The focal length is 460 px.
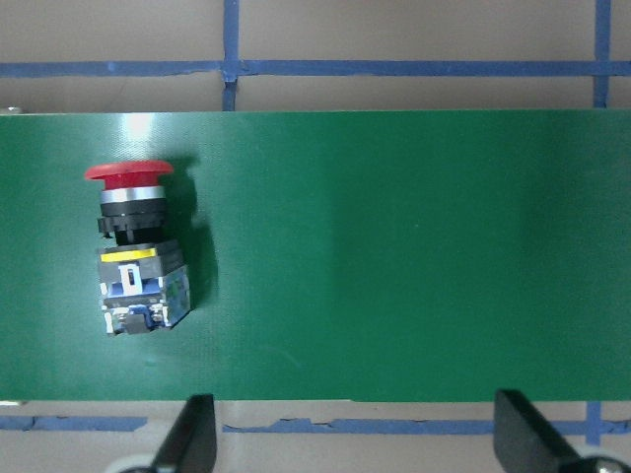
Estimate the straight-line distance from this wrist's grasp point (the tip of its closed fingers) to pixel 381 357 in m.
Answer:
0.079

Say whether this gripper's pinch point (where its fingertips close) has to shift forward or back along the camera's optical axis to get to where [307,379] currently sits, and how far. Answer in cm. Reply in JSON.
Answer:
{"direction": "forward", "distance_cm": 7.7}

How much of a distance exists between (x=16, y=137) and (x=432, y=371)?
24.5 cm

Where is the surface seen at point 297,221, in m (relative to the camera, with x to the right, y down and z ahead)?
(-0.010, -0.008, 0.236)

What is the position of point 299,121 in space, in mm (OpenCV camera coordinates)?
(-9, -58, 233)

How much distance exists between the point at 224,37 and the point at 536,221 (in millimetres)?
222

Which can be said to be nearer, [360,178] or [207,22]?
[360,178]

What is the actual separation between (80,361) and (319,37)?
0.240 meters

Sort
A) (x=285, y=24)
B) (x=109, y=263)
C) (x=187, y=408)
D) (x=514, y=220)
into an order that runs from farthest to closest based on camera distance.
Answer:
(x=285, y=24) → (x=514, y=220) → (x=109, y=263) → (x=187, y=408)

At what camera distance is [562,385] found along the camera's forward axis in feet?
0.771

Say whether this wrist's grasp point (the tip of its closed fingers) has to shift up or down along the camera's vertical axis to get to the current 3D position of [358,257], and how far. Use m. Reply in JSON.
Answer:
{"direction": "up", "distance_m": 0.047}

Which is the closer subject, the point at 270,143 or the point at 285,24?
the point at 270,143

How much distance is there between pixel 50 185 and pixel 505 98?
0.277 m

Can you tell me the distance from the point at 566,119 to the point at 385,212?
0.102 meters

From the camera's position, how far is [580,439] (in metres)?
0.312

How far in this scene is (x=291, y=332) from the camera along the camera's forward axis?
237 millimetres

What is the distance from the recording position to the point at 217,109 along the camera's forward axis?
303 mm

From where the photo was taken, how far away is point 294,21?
11.81 inches

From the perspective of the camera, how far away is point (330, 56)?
30.1 cm

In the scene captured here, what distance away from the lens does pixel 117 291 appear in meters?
0.212

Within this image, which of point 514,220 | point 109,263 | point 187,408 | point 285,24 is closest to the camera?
point 187,408

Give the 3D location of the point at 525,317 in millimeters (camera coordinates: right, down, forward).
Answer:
(107, 42, 235)

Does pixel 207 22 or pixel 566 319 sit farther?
pixel 207 22

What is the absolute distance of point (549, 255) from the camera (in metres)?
0.234

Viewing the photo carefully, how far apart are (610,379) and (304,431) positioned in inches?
7.37

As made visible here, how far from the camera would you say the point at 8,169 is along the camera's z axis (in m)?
0.235

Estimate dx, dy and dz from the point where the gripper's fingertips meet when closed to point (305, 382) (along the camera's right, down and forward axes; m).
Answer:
(-0.018, 0.018, 0.077)
